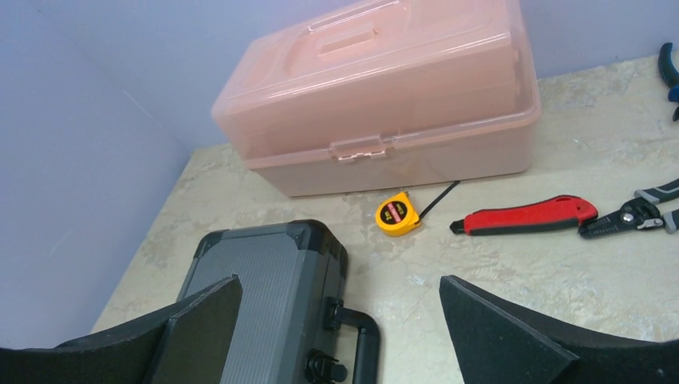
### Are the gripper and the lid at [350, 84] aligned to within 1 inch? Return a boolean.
false

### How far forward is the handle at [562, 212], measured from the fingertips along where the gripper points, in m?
Looks like 0.19 metres.

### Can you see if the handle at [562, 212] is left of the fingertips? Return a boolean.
false

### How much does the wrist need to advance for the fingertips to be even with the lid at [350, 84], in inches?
Estimated 12 inches.

